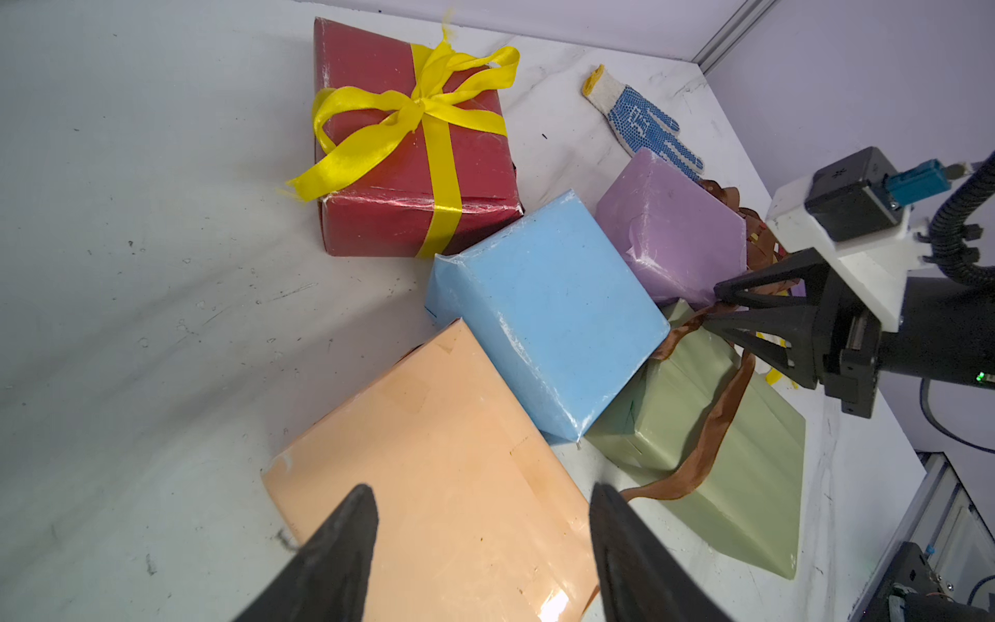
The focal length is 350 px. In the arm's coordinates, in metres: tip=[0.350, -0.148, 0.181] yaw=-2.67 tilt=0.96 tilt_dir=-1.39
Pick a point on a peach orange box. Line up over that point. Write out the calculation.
Peach orange box: at (431, 474)
Going straight down, the gripper lands at: (417, 492)
Error right in the picture: about 0.006 m
Error up in the picture: about 0.008 m
Picture right, in the arm's axes = (cos(yaw), sin(yaw)) = (cos(-2.67), sin(-2.67)) = (-0.891, -0.454)
Picture up, in the arm's axes = (-sin(yaw), cos(yaw)) = (0.454, -0.891)
Move = error right * picture right + error up * picture up = 0.006 * (-0.891, -0.454) + 0.008 * (0.454, -0.891) = (-0.002, -0.010) m
Goal = tip + move = (0.350, -0.148) + (-0.002, -0.010) = (0.348, -0.158) m
Distance to move = sqrt((-0.002)^2 + (-0.010)^2) = 0.010 m
Lined up to begin with (within 0.02 m)? 0.010 < 0.02, so yes
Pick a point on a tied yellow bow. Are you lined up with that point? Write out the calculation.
Tied yellow bow: at (414, 108)
Going straight down, the gripper lands at: (417, 492)
Error right in the picture: about -0.027 m
Error up in the picture: about 0.211 m
Picture right, in the arm's axes = (cos(yaw), sin(yaw)) = (cos(-2.67), sin(-2.67)) = (-0.891, -0.454)
Picture up, in the arm's axes = (-sin(yaw), cos(yaw)) = (0.454, -0.891)
Move = error right * picture right + error up * picture up = -0.027 * (-0.891, -0.454) + 0.211 * (0.454, -0.891) = (0.120, -0.176) m
Goal = tip + move = (0.350, -0.148) + (0.120, -0.176) = (0.470, -0.324) m
Distance to move = sqrt(0.120^2 + (-0.176)^2) = 0.213 m
Lined up (within 0.02 m)? 0.213 >= 0.02, so no
